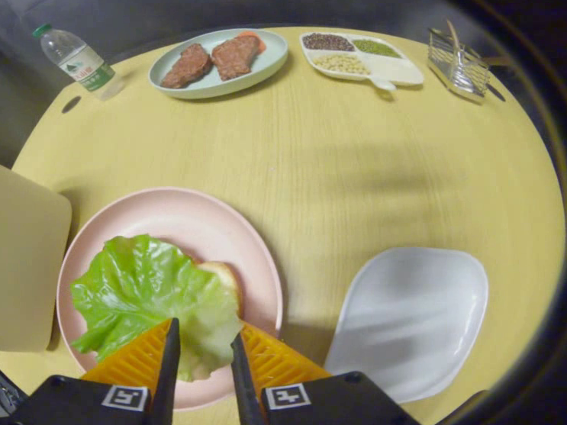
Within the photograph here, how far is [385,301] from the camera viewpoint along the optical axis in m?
0.17

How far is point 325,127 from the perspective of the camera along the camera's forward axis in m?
0.25

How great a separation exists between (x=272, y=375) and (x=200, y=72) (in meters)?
0.39

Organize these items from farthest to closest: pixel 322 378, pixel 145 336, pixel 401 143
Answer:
1. pixel 401 143
2. pixel 145 336
3. pixel 322 378

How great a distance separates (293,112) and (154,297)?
0.830ft

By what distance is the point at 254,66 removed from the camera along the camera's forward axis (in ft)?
1.00

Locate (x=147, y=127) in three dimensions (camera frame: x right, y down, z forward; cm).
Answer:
(-17.2, -13.5, 28.2)

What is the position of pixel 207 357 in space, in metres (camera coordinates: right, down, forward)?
(-0.041, 0.105, 0.127)

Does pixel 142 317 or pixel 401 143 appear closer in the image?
pixel 142 317

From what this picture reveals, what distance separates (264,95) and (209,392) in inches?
14.02

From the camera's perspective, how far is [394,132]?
0.25 m

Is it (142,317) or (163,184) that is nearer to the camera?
(142,317)

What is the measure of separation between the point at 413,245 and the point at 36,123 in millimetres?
945

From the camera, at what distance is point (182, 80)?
0.953 feet

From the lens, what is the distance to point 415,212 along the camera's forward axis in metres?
0.21

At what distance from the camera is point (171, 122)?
27.9 cm

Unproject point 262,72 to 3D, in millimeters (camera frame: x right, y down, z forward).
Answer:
(-11, -194, 259)

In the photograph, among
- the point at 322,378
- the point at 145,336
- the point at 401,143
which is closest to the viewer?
the point at 322,378

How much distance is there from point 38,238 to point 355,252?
318 millimetres

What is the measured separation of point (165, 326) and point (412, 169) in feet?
0.86

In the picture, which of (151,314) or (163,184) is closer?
(151,314)

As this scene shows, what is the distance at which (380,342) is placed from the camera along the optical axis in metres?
0.16

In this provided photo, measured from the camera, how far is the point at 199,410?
0.480ft
